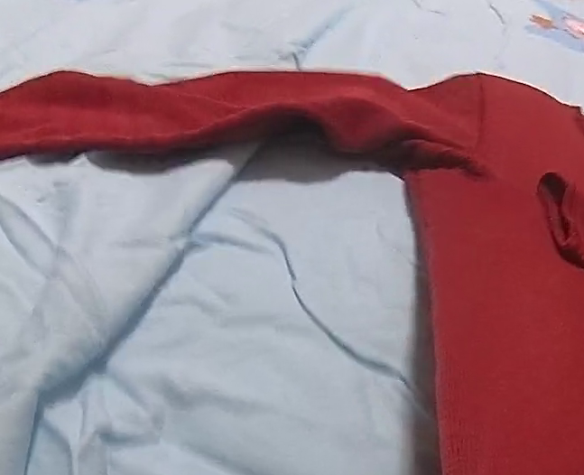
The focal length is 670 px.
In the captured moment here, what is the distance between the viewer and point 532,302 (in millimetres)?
311

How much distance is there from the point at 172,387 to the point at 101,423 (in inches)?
1.37

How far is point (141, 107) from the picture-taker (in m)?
0.420

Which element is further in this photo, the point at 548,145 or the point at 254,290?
the point at 548,145

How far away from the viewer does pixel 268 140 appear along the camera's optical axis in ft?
1.417

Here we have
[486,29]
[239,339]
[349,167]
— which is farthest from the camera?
[486,29]

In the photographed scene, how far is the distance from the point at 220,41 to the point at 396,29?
0.212m

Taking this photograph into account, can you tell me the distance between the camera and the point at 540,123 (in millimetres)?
506

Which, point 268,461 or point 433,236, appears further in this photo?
point 433,236

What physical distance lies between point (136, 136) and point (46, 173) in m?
0.059

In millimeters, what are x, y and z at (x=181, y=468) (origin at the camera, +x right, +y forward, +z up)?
(-43, 238, -82)

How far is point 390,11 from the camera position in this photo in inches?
29.47

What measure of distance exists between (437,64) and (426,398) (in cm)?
42.1

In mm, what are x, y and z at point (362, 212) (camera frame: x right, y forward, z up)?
(39, 383, 14)

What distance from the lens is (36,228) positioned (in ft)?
1.057

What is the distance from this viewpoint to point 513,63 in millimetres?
661

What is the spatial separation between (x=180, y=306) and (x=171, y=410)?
0.057m

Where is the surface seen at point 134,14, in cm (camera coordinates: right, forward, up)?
(-16.3, 63.1, 21.9)

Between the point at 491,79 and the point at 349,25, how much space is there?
18.6 centimetres

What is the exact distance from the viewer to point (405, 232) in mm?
372

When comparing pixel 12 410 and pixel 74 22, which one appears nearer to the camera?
pixel 12 410

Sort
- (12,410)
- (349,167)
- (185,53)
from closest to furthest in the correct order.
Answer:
(12,410)
(349,167)
(185,53)

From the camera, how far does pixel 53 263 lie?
0.954 feet
